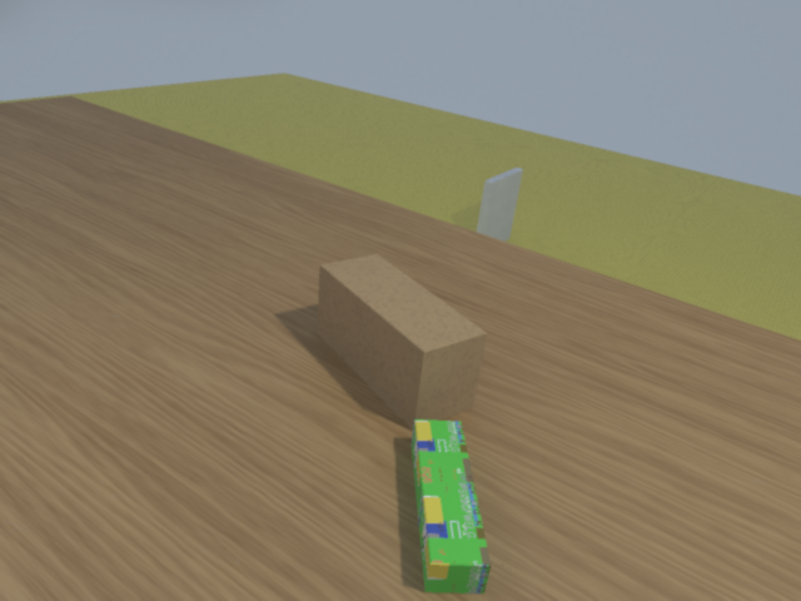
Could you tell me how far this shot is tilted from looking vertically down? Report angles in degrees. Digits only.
62
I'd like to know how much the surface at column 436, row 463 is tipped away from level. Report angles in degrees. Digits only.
0
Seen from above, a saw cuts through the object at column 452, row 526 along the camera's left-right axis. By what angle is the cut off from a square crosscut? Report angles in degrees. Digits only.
6
